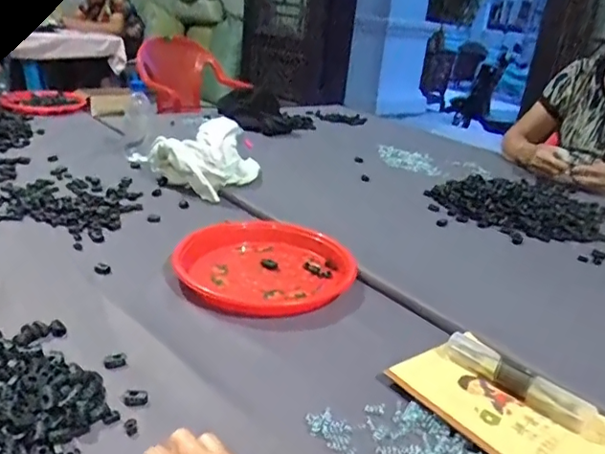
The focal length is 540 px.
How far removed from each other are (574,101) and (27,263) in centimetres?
146.9

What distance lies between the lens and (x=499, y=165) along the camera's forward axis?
1442 millimetres

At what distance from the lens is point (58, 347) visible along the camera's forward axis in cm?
59.9

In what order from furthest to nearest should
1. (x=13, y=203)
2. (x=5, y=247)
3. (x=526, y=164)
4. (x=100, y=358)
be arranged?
(x=526, y=164)
(x=13, y=203)
(x=5, y=247)
(x=100, y=358)

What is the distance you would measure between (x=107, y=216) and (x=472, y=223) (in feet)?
2.162

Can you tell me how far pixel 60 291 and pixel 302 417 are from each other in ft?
1.231

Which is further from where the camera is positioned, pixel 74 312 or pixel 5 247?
pixel 5 247

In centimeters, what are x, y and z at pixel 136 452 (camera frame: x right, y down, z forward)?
(-14.4, 19.5, 46.7)

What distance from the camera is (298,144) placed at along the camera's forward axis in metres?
1.542

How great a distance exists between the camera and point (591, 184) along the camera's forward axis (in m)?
1.277

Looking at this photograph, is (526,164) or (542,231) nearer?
(542,231)

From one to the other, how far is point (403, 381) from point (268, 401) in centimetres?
14.6

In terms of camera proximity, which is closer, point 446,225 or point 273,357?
point 273,357

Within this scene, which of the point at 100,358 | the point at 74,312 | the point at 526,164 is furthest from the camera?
the point at 526,164

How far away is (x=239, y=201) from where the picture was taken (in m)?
1.029

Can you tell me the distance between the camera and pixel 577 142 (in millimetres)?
1548

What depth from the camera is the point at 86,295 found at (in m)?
0.698

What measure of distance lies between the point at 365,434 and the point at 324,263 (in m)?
0.355

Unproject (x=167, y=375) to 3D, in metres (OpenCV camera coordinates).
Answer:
(-0.142, 0.155, 0.565)

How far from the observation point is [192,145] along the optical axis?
1097 millimetres

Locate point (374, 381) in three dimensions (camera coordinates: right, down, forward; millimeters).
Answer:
(78, 167, 588)

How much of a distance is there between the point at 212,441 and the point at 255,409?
13.1 centimetres

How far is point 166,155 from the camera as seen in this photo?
1083mm
